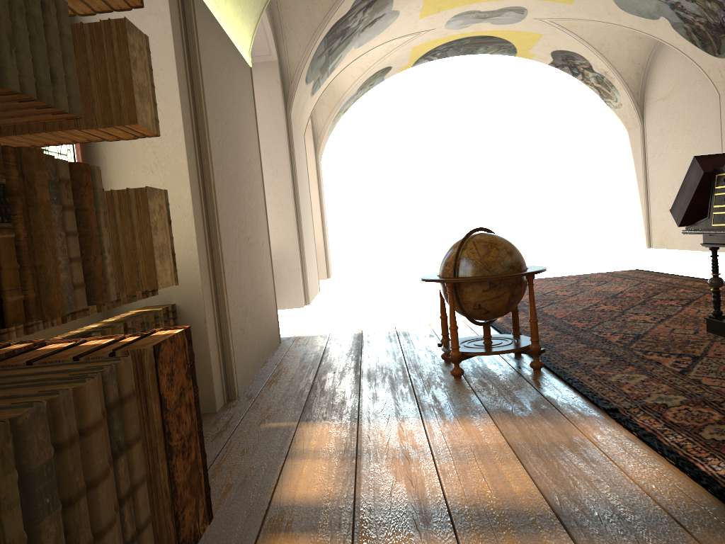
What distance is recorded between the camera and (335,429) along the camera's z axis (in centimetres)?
490

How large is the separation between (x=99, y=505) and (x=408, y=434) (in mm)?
3576

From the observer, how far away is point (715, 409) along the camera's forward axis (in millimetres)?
4449

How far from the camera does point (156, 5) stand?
17.9ft

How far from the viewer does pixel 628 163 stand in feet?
74.3

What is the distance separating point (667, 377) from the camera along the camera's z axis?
5361 millimetres

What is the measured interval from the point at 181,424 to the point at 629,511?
2.45 m

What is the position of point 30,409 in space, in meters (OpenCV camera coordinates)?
(-0.54, 0.21, 1.03)

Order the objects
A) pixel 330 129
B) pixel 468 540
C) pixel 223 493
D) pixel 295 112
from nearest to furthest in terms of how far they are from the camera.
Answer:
1. pixel 468 540
2. pixel 223 493
3. pixel 295 112
4. pixel 330 129

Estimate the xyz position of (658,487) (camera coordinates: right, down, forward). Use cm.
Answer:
(159, 109, 337)

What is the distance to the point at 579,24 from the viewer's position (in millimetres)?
18881

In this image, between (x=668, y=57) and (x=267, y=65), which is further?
(x=668, y=57)

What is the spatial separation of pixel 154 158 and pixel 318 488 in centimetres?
333

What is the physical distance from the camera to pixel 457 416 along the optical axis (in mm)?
4962

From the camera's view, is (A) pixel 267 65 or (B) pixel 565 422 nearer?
(B) pixel 565 422

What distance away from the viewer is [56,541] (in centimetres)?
107

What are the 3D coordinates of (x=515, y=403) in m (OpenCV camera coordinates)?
(1.25, 0.97, 5.14)

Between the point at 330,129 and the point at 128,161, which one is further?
the point at 330,129

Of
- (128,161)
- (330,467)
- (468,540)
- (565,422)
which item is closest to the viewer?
(468,540)

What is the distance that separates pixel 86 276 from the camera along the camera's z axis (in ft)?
4.27

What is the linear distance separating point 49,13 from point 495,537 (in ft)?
9.13

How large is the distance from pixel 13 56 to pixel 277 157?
1243cm

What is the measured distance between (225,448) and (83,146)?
2851 millimetres
